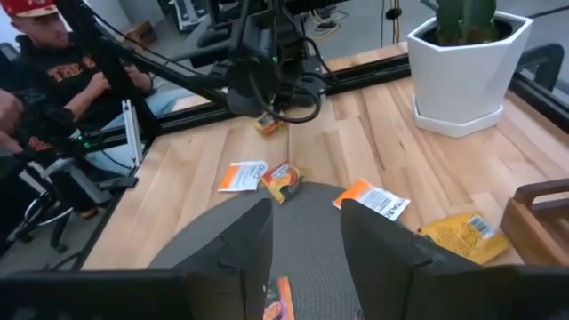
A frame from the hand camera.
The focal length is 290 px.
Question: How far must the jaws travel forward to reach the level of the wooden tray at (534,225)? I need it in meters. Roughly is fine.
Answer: 0.13 m.

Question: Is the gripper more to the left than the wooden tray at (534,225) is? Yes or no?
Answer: Yes.

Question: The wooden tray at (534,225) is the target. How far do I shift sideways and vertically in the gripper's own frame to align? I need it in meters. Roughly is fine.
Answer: 0.22 m to the right, 0.09 m down.

